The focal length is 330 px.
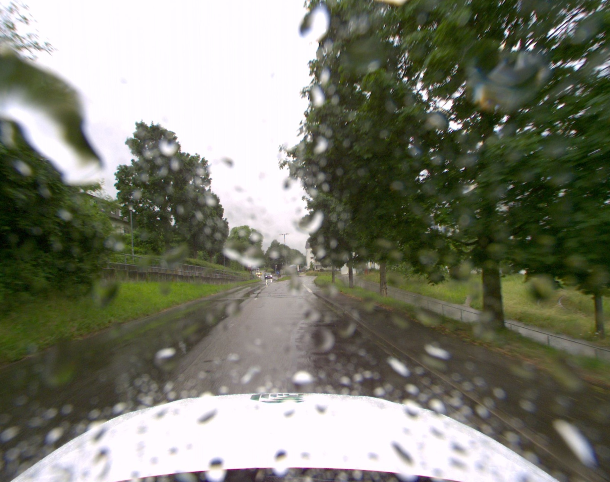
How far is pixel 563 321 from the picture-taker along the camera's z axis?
19678mm

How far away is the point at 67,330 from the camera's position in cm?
686

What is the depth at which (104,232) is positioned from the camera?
970cm

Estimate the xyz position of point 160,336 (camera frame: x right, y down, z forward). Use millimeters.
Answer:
(-3512, 2274, 7358)

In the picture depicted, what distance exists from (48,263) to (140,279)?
29.9ft

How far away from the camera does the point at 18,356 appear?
536 centimetres

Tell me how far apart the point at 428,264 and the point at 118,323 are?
1060cm

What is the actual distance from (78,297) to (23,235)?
2.65 metres

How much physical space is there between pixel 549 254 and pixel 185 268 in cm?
2784

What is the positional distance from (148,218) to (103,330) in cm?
1870

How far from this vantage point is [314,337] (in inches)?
280

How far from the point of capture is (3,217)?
20.7ft

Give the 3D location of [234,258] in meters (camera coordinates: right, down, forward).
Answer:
(-12.86, 3.24, 57.21)

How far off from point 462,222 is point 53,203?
8.88 m

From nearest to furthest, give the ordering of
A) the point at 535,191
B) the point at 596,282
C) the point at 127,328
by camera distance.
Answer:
the point at 535,191, the point at 596,282, the point at 127,328

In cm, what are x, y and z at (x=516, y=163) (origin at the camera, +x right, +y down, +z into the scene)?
(299, -106, 512)

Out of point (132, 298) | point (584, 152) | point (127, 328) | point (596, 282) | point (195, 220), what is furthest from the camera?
point (195, 220)

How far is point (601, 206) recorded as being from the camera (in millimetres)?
4864

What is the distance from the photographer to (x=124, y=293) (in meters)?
12.8

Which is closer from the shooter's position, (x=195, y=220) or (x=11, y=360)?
(x=11, y=360)

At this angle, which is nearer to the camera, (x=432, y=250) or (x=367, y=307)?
(x=367, y=307)

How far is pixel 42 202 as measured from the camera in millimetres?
7447

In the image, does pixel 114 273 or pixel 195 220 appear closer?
pixel 114 273
